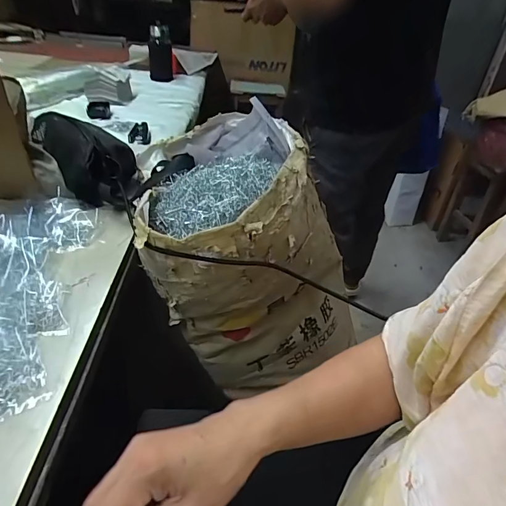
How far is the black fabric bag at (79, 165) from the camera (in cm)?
65.5
